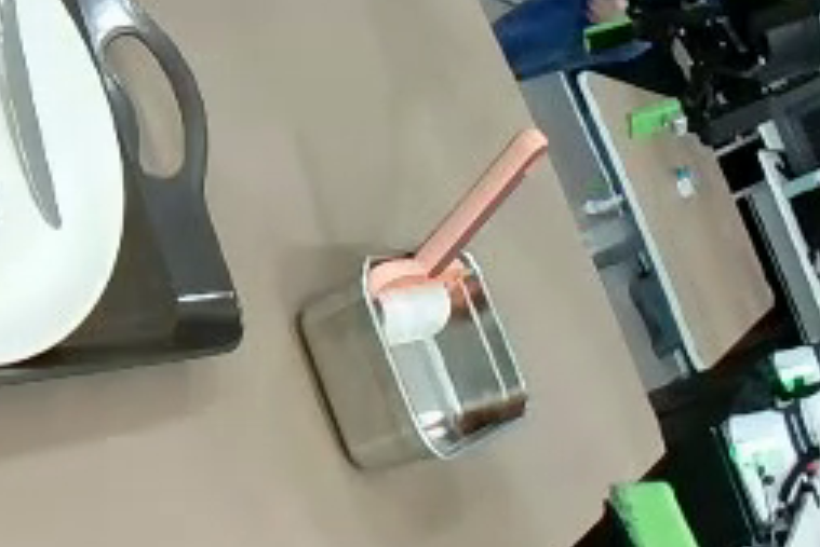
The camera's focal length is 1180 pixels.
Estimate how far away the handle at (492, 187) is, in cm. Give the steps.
Actual span ≈ 10.8 cm
Opposite edges: (422, 270), (540, 132)
Apparent span = √((540 − 422)² + (270 − 132)²) = 182 px
Depth = focal length × actual span / apparent span = 1180 × 10.8 / 182 = 70.0 cm
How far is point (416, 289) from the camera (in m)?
0.707
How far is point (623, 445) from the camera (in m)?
1.094
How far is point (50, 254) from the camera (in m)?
0.505
